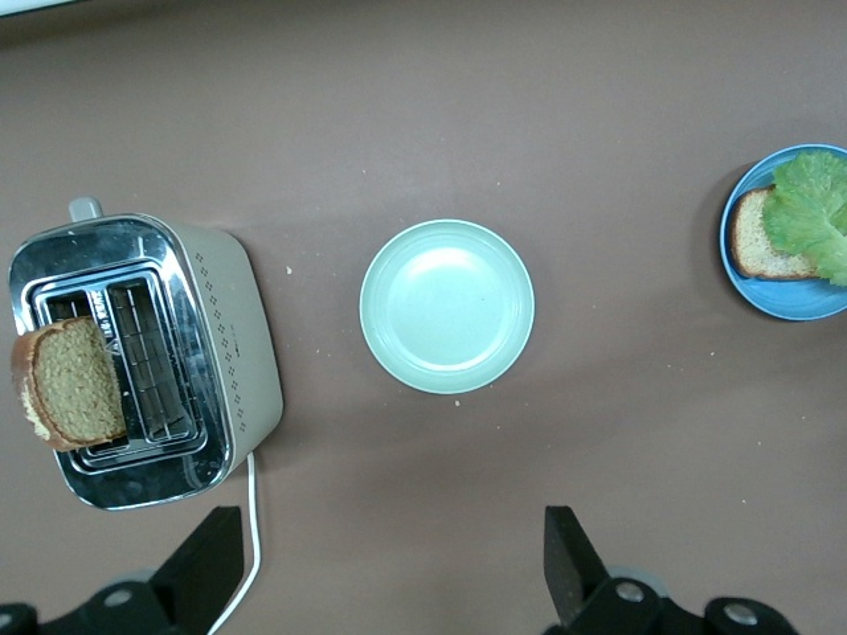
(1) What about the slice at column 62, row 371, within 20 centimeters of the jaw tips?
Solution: No.
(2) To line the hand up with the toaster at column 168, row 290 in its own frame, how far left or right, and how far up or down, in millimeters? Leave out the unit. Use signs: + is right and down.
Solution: [-204, -66]
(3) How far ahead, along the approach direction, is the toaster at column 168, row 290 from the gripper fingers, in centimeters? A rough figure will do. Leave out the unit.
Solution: 26
